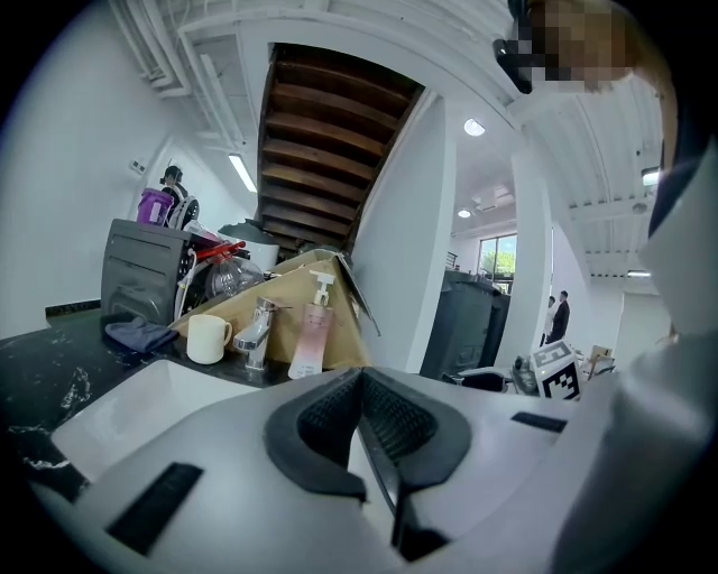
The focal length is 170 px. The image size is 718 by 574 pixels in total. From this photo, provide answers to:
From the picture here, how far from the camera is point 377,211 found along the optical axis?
5.953ft

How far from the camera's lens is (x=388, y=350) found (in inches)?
37.80

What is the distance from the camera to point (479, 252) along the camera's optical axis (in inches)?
189.76

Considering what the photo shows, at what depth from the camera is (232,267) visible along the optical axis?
0.56m

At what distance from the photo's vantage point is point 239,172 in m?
2.12

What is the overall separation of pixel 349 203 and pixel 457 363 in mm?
1931

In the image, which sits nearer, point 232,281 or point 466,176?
point 232,281

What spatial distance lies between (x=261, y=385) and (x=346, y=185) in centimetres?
198.0

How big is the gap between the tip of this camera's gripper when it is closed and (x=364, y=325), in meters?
1.35

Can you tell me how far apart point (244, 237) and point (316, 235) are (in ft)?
4.26

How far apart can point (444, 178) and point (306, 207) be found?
5.366 ft

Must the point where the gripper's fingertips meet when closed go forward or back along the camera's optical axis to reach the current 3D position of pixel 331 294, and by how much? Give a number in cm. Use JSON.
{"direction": "forward", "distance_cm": 29.6}

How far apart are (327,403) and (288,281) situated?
1.154 ft

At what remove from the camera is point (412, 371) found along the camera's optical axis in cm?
77.7

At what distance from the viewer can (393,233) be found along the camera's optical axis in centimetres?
127.8

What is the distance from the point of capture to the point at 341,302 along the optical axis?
421 mm

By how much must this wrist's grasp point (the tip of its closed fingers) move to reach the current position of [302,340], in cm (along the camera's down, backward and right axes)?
(6.6, -24.8, -13.5)

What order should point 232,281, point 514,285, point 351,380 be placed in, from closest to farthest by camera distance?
point 351,380 < point 232,281 < point 514,285

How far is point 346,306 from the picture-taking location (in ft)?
1.41

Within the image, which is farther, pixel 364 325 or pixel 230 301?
pixel 364 325

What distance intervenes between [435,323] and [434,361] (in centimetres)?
23.2

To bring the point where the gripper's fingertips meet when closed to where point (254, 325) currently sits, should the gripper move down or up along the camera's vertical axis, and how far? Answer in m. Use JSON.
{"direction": "down", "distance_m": 0.030}

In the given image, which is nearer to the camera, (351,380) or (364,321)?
(351,380)

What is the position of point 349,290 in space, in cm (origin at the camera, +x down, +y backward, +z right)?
(1.1, -44.3, -2.6)

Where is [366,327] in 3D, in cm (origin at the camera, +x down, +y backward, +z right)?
(34.2, -137.4, 5.7)

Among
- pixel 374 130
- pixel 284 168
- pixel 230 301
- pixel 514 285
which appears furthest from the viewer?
pixel 284 168

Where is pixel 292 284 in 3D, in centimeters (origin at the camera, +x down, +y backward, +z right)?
(-0.6, -38.4, -15.8)
